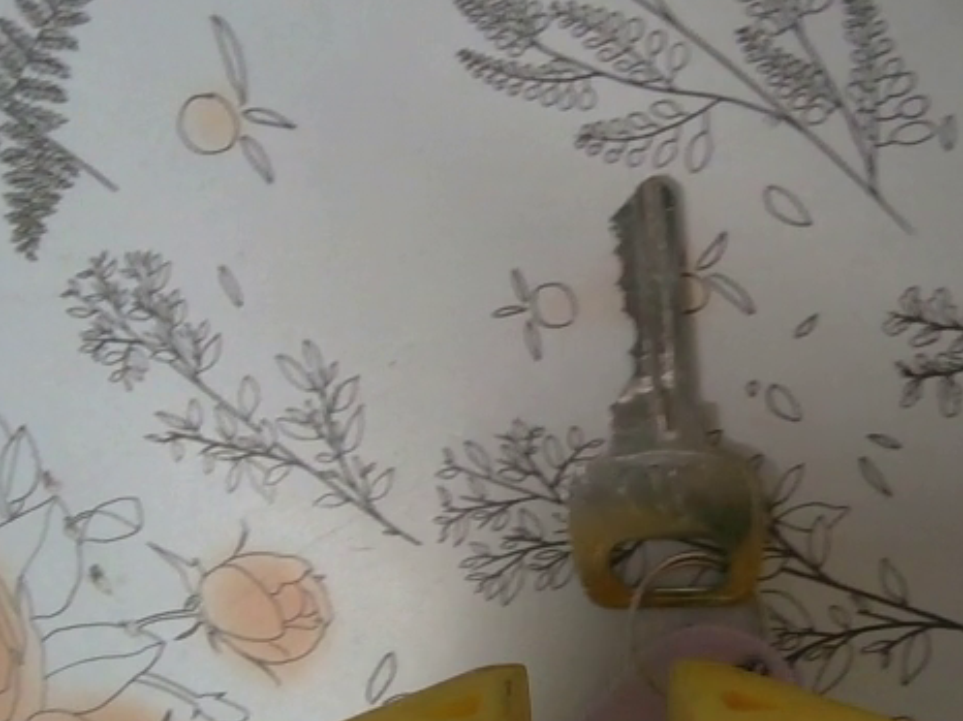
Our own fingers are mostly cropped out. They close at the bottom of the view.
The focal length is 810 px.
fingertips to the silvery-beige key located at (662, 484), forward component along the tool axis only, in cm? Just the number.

1.7

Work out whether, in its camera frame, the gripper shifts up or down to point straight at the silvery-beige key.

up

